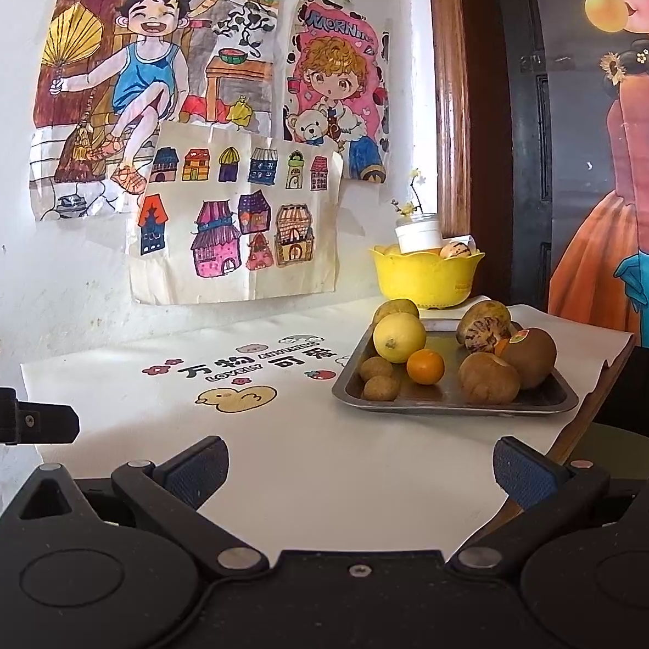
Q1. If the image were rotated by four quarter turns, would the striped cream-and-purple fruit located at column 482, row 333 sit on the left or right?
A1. right

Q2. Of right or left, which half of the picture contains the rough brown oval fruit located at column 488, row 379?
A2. right

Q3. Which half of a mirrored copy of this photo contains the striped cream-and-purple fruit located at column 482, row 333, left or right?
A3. left

